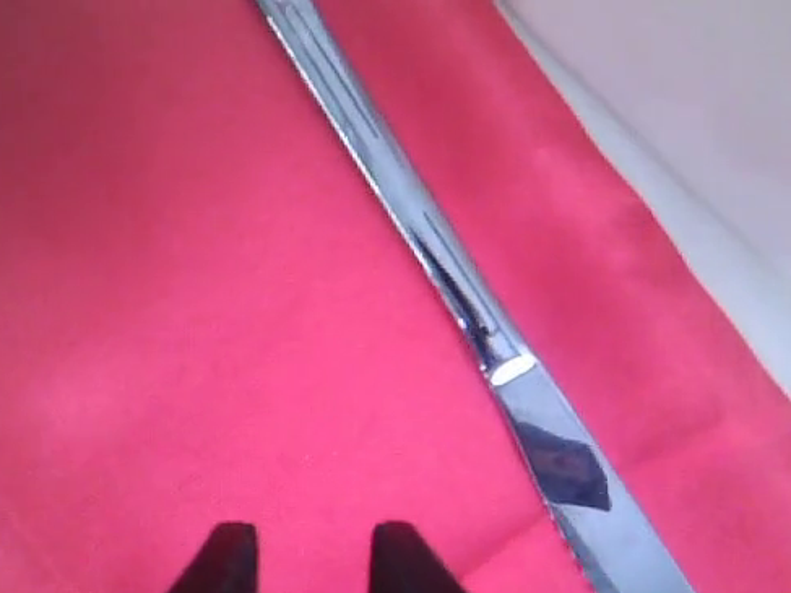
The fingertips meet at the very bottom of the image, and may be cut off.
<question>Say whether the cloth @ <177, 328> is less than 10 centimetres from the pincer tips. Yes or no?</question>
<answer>yes</answer>
